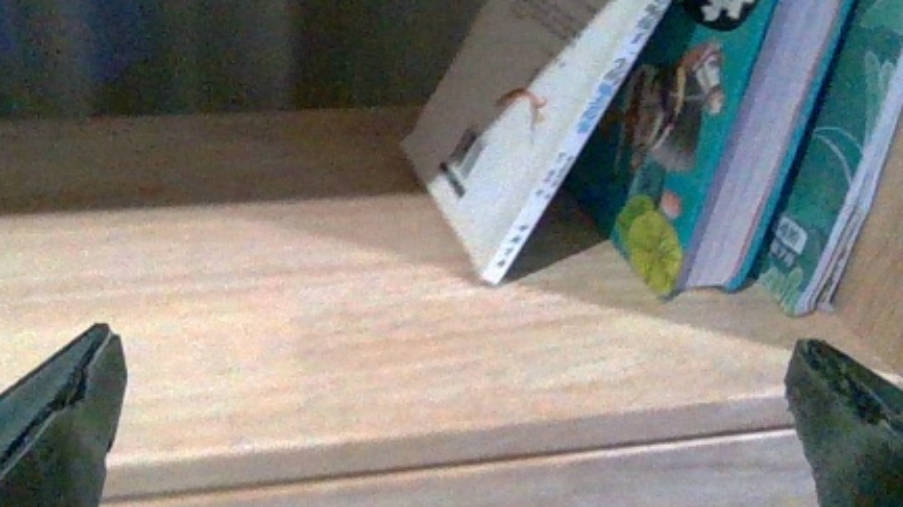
Suppose the paperback is moved to where the booklet now sits. Which way does it go in the image, left or right?
right

The gripper is over the booklet and must go to the paperback. Which way across the image should it move, right or left?
left

